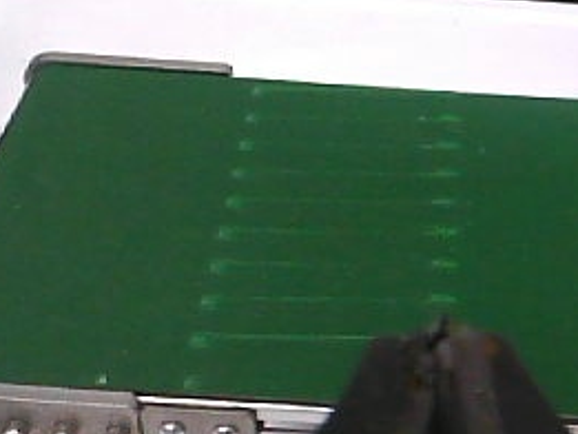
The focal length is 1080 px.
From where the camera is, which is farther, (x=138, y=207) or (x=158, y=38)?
(x=158, y=38)

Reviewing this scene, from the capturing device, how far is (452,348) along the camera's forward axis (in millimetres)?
109

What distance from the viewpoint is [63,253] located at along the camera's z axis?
1.205ft

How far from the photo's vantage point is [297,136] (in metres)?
0.40

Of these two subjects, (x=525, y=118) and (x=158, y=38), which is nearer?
(x=525, y=118)

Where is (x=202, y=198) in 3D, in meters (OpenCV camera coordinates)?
(-0.029, -0.007, 0.383)

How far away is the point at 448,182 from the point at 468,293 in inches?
2.03

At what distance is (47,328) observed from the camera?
345mm

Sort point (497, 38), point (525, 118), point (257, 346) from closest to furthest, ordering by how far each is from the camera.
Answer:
point (257, 346)
point (525, 118)
point (497, 38)

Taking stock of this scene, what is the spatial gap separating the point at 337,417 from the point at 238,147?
306 millimetres

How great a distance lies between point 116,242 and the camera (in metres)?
0.37

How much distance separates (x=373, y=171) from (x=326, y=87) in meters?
0.05

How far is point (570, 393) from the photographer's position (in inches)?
12.53

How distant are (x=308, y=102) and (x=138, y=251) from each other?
9.3cm

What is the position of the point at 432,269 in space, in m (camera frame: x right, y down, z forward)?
(0.047, 0.017, 0.356)

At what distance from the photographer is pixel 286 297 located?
0.35 metres

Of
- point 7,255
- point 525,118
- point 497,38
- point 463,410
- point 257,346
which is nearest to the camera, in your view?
point 463,410

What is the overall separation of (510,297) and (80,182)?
0.15m

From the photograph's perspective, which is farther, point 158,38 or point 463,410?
point 158,38

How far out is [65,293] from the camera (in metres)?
0.35

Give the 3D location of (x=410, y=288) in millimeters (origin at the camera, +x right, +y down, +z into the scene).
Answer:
(39, 23, 350)

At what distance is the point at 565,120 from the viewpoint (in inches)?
15.92
